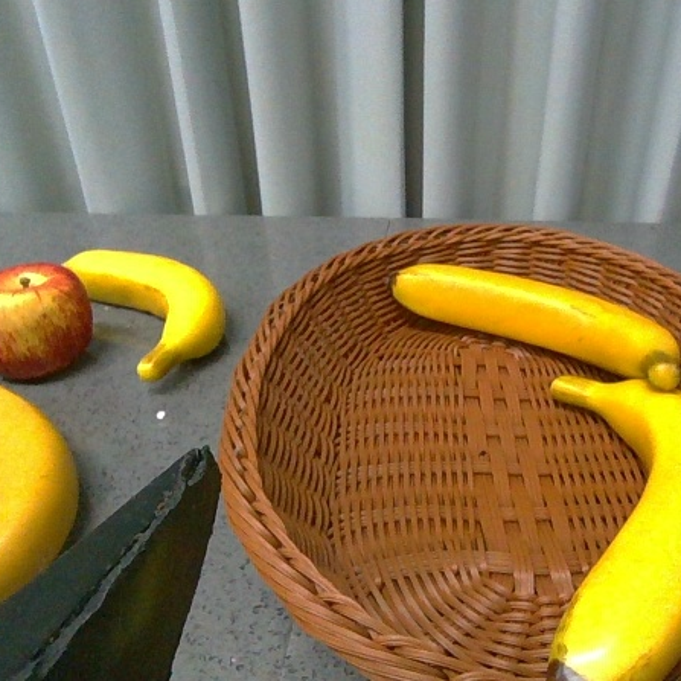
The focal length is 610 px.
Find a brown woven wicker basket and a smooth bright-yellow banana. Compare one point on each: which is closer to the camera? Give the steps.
Brown woven wicker basket: at (422, 506), depth: about 28.5 cm
Smooth bright-yellow banana: at (569, 322), depth: about 36.5 cm
Compare the depths: 28.5 < 36.5
Answer: brown woven wicker basket
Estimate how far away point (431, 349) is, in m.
0.401
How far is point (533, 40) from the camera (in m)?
0.580
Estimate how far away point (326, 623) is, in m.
0.174
